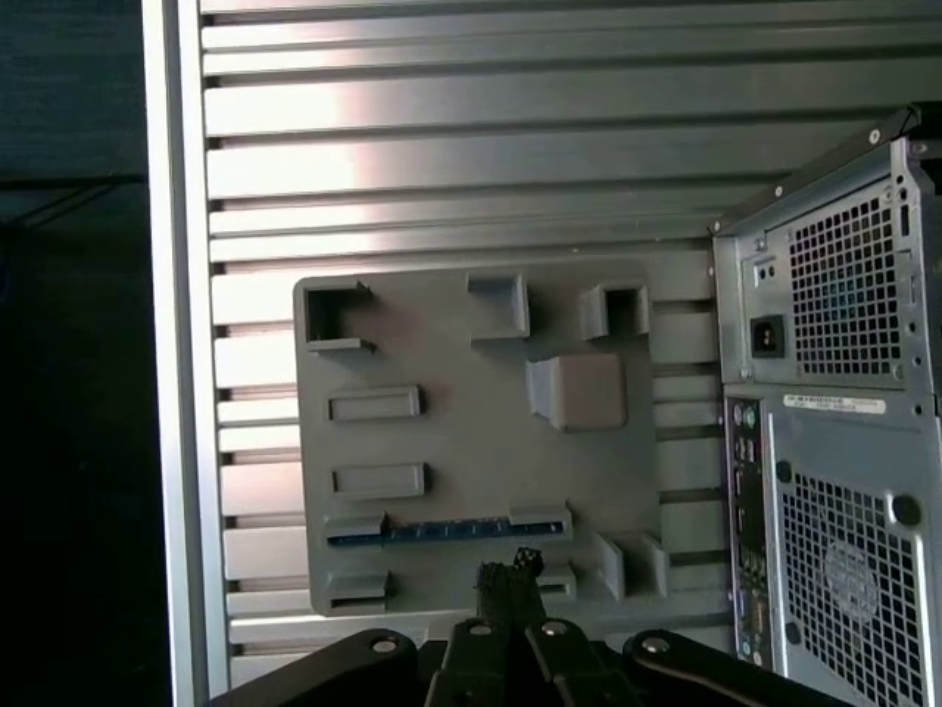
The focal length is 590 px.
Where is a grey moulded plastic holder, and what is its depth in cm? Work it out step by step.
Pixel: (613, 308)
Endpoints: (580, 310), (649, 310)
Apparent size = 649 − 580 = 69 px
Physical size ≈ 4.2 cm
Depth = focal length × physical size ÷ apparent size = 590 × 4.2 ÷ 69 = 35.9 cm
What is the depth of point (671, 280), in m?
0.368
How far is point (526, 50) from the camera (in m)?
0.369
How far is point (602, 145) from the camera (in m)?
0.369
